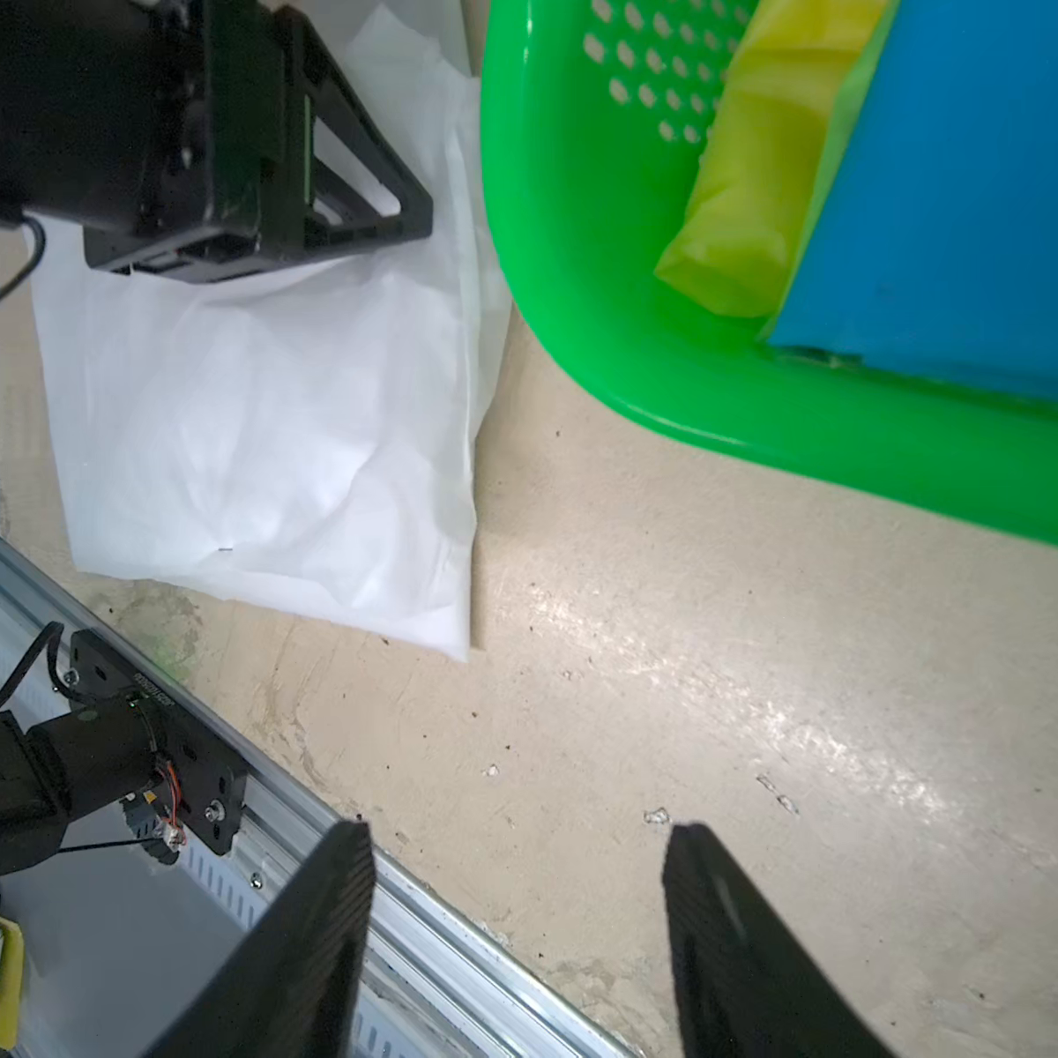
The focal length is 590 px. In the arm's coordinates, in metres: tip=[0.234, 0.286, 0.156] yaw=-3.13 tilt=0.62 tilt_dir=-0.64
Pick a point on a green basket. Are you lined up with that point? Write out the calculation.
Green basket: at (625, 122)
Spot straight below the gripper: (715, 635)
Gap right in the picture ≈ -0.011 m
Gap up in the picture ≈ 0.137 m
Picture right, in the arm's axes = (cos(yaw), sin(yaw)) = (cos(-3.13), sin(-3.13)) = (-1.000, -0.012)
Picture up, in the arm's axes = (-sin(yaw), cos(yaw)) = (0.012, -1.000)
Move = gap right × picture right + gap up × picture up = -0.011 × (-1.000, -0.012) + 0.137 × (0.012, -1.000) = (0.013, -0.137) m
New position = tip + move = (0.234, 0.286) + (0.013, -0.137) = (0.247, 0.149) m
Distance to move = √(0.013² + (-0.137)²) = 0.138 m
Lined up (within 0.02 m)? 0.138 ≥ 0.02, so no
